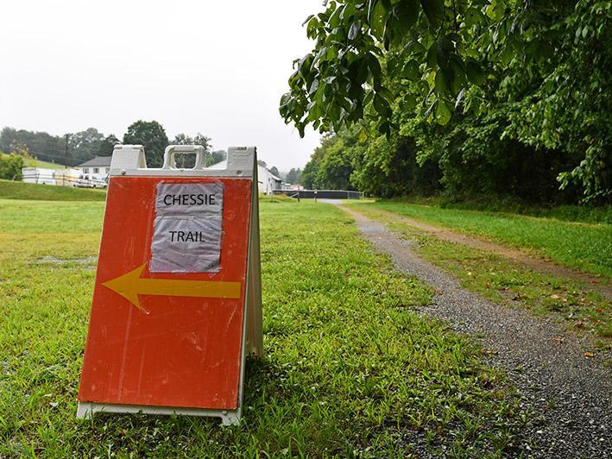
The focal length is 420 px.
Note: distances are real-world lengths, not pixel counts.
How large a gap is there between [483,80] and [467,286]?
3875 mm

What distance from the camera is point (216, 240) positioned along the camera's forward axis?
228 centimetres

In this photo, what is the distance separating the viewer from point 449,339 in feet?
10.5

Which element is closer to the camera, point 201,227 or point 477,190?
point 201,227

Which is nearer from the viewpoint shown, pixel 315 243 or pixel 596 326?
pixel 596 326

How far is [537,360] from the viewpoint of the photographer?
287 centimetres

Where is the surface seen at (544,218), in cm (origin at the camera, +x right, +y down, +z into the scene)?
(834, -38, 1439)

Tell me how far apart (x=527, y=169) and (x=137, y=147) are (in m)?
18.7

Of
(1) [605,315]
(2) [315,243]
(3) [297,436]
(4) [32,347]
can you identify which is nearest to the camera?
(3) [297,436]

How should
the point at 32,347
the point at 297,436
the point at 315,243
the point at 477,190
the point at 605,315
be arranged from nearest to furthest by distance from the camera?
1. the point at 297,436
2. the point at 32,347
3. the point at 605,315
4. the point at 315,243
5. the point at 477,190

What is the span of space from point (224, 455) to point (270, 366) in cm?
90

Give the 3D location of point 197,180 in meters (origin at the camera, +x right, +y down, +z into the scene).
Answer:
(-0.61, -0.27, 2.36)

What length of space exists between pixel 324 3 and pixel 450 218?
44.9 ft

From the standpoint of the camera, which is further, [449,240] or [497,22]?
[449,240]

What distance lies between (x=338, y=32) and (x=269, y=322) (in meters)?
2.47

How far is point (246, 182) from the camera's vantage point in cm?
236

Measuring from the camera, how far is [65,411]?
7.33ft

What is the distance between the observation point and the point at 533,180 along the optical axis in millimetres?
17789

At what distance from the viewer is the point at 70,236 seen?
10.1 meters

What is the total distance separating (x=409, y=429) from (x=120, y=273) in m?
1.71

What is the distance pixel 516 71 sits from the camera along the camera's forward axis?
664 cm

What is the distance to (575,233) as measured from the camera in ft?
30.4

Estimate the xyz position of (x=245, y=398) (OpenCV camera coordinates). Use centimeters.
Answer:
(-34, 95, 236)
